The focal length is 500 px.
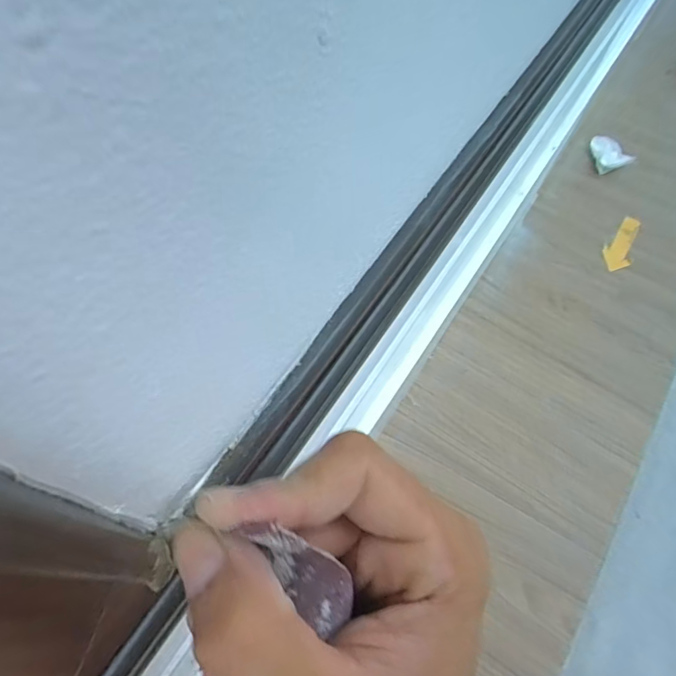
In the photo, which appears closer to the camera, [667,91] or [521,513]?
[521,513]

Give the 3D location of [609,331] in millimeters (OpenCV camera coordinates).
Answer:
(391, -9, 727)

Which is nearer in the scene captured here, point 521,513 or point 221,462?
point 221,462

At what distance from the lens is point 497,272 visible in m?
0.744

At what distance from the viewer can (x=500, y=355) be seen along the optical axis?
69.8 centimetres

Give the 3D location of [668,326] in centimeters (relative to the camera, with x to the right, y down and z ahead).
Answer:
(48.0, -1.7, 73.3)

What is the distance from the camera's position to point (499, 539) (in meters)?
0.597

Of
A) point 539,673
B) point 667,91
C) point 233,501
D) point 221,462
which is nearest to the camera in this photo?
point 233,501

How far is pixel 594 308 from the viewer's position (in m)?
0.741

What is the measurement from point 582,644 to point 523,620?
71 millimetres

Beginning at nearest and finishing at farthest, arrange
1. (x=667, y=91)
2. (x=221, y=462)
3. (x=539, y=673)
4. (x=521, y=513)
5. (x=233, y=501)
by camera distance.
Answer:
(x=233, y=501), (x=221, y=462), (x=539, y=673), (x=521, y=513), (x=667, y=91)

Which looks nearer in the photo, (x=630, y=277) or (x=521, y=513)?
(x=521, y=513)

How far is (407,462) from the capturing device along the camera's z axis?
62.5 cm

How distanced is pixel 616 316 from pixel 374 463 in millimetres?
721

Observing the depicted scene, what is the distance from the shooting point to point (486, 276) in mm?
745

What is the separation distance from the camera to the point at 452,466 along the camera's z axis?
63.2cm

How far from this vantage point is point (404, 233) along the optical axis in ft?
0.607

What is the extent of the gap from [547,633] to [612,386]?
12.70 inches

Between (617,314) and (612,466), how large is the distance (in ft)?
0.736

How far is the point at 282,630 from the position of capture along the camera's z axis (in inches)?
4.57

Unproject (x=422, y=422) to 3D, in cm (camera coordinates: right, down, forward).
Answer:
(10.9, 10.9, 65.3)

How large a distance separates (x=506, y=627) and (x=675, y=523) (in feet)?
0.843

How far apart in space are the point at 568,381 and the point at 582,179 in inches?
14.46
